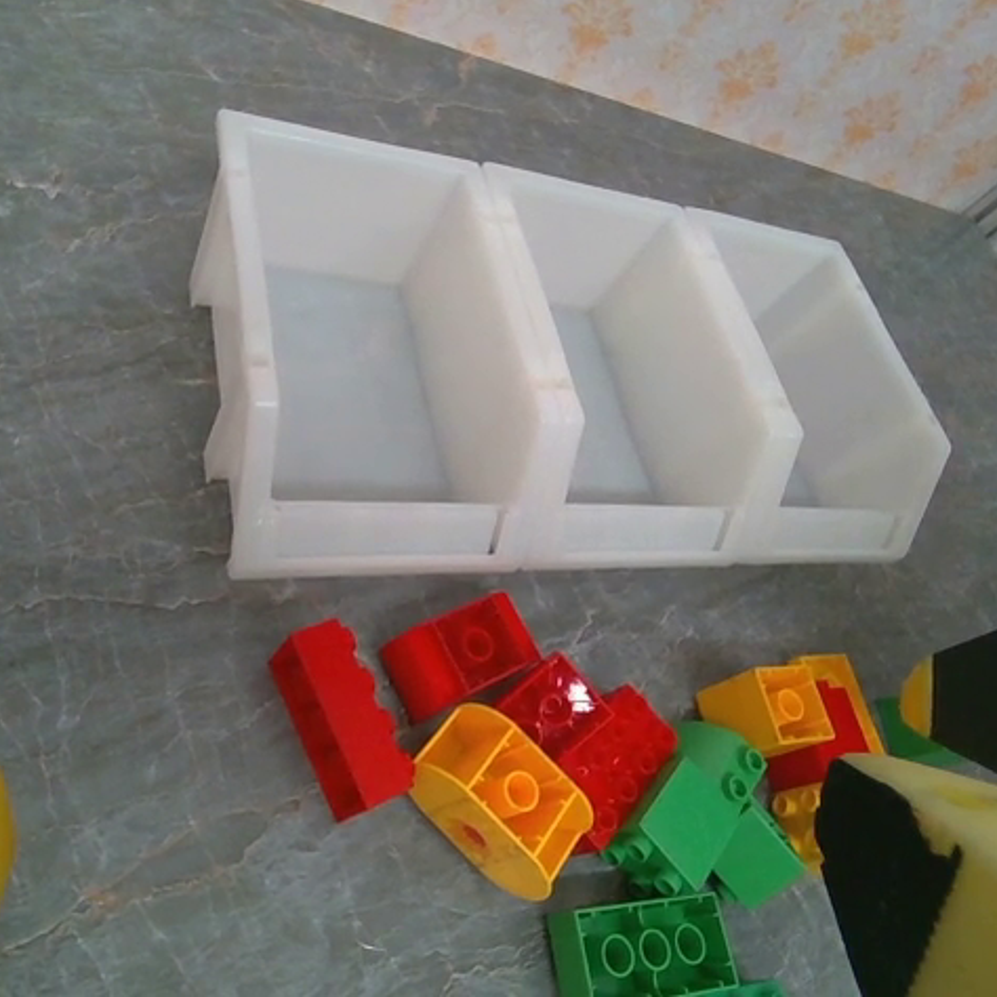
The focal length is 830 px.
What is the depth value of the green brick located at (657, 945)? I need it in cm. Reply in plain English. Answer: Its depth is about 29.4 cm.
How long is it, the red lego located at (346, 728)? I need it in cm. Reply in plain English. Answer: It comes to about 6.3 cm.
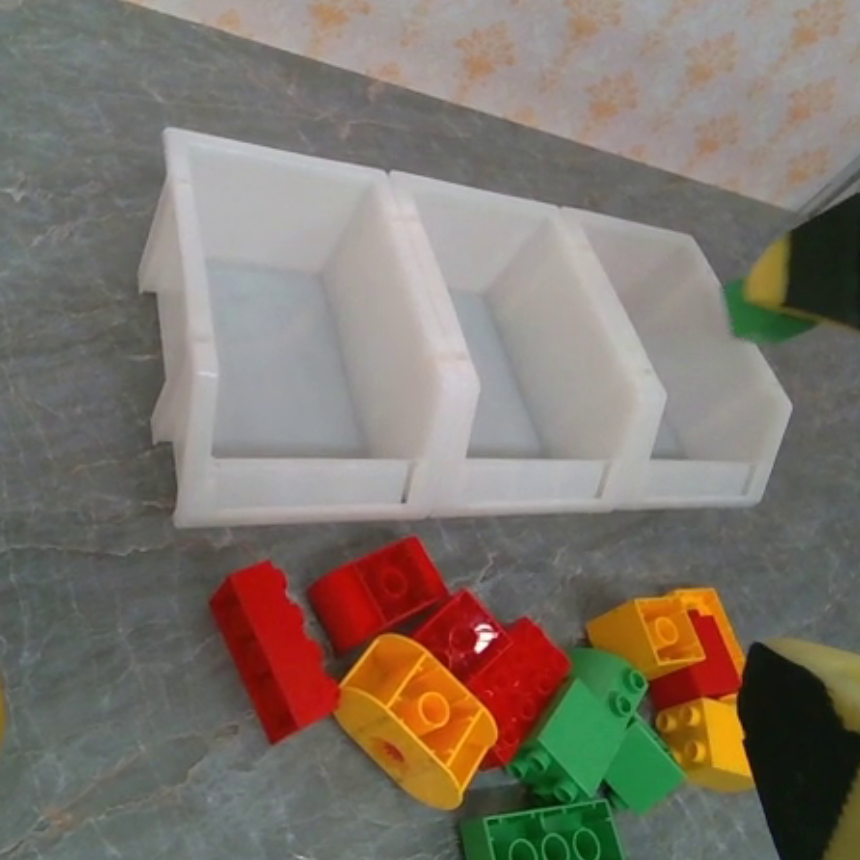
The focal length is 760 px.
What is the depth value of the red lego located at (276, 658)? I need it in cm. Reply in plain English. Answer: Its depth is about 28.7 cm.
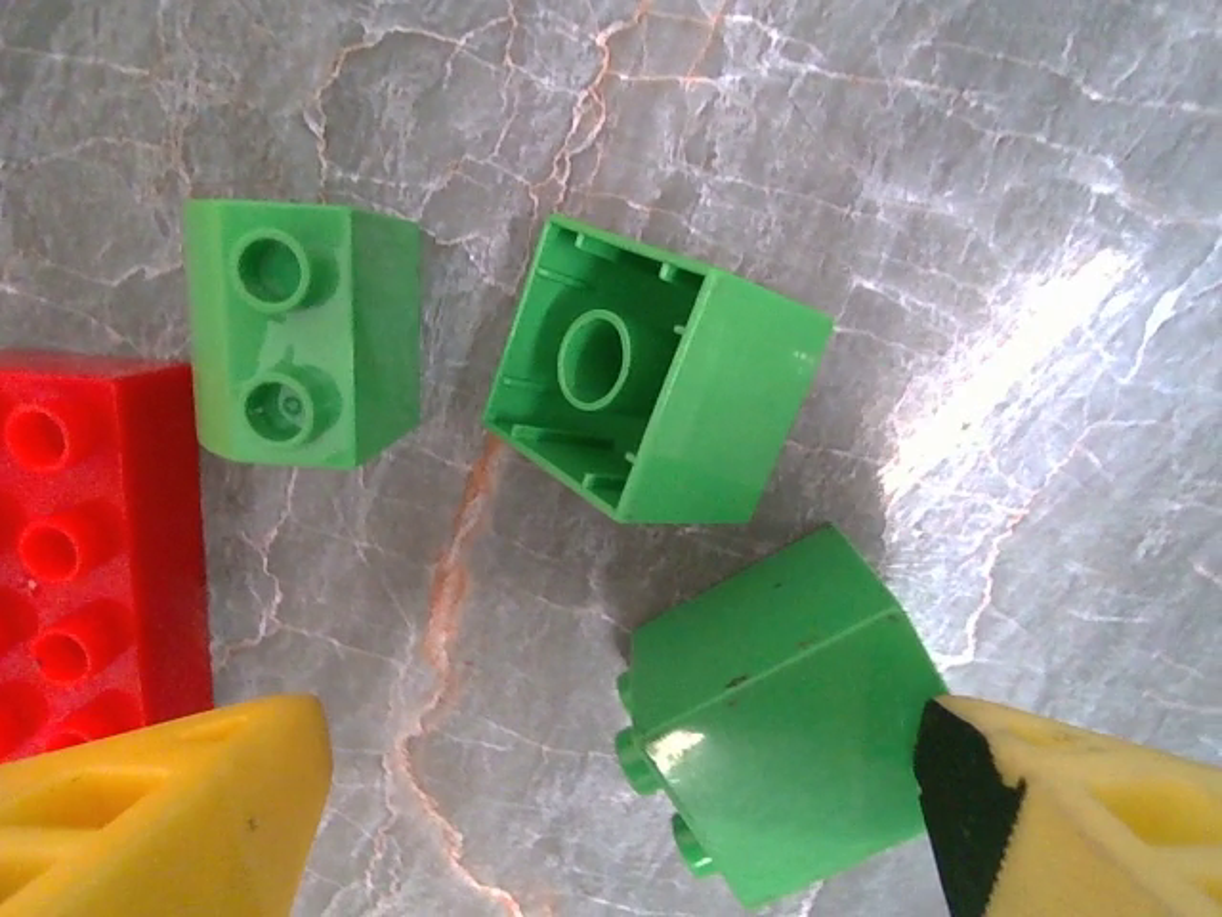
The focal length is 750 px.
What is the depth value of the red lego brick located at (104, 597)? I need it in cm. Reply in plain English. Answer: Its depth is about 10.8 cm.
